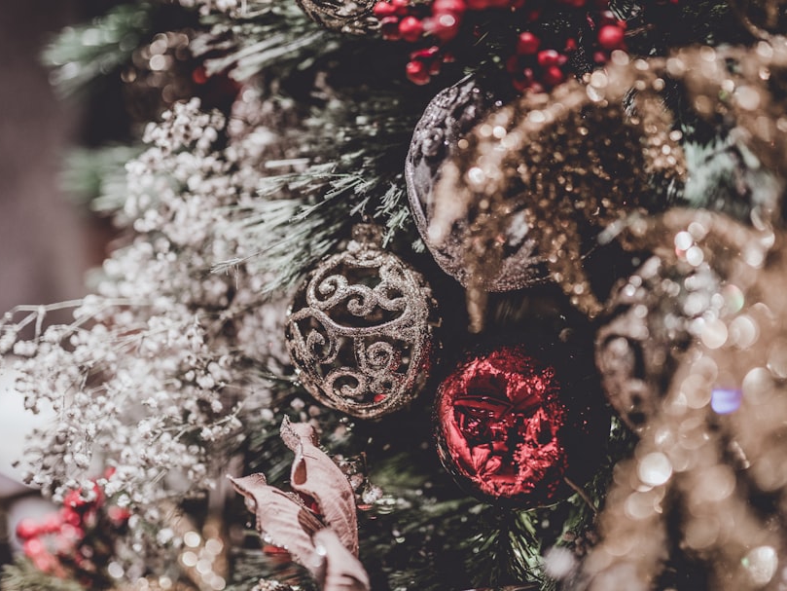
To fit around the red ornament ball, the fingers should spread 73 mm.
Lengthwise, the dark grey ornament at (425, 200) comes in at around 89 mm.
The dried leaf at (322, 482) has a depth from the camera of 341 mm.
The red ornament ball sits 366 mm from the camera.
